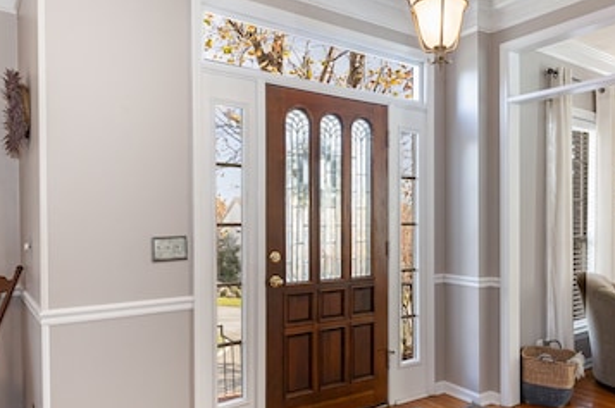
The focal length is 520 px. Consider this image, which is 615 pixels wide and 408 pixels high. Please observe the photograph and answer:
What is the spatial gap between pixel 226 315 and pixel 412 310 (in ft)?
4.80

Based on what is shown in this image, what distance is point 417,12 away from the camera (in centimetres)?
216

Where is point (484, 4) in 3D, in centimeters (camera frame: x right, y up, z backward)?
(126, 139, -365)

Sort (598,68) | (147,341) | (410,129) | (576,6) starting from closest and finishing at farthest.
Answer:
1. (147,341)
2. (576,6)
3. (410,129)
4. (598,68)

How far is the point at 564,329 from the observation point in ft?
13.0

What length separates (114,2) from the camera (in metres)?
2.76

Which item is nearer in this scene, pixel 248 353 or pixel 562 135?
pixel 248 353

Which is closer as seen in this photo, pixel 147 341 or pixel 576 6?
pixel 147 341

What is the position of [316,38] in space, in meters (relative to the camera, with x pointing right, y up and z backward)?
(0.07, 1.06, -3.49)

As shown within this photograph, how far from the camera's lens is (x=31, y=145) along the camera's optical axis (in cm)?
290

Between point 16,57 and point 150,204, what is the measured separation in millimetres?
1627

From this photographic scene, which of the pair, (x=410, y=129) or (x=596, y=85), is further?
(x=410, y=129)

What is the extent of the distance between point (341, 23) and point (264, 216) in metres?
1.41

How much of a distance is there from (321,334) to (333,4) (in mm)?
2154

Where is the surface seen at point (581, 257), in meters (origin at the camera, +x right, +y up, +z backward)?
(2.51, -0.49, -4.51)

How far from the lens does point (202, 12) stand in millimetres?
3018

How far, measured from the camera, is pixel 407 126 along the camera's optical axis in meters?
3.80

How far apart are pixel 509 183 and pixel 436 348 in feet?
4.44

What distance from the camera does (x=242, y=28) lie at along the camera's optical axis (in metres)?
3.22

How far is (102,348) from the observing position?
8.64 feet

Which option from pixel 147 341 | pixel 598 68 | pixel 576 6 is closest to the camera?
pixel 147 341

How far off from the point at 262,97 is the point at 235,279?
1.09 metres

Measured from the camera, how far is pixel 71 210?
2.60 m
